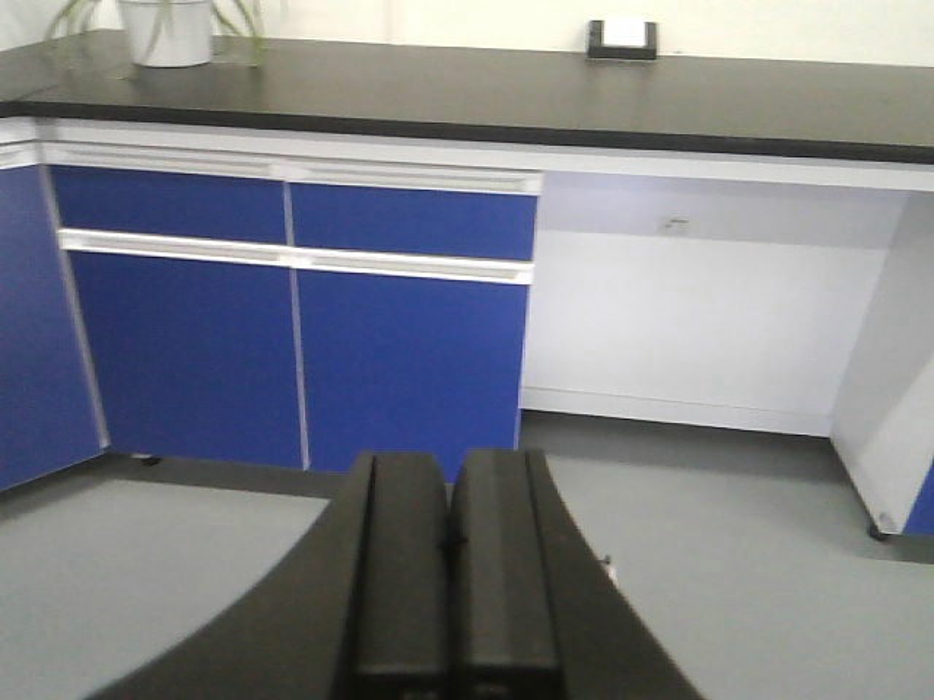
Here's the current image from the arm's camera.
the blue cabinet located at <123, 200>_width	0.103m
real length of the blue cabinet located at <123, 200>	0.373m
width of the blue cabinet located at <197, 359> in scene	0.372m
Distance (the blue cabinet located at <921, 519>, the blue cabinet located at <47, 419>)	1.549m
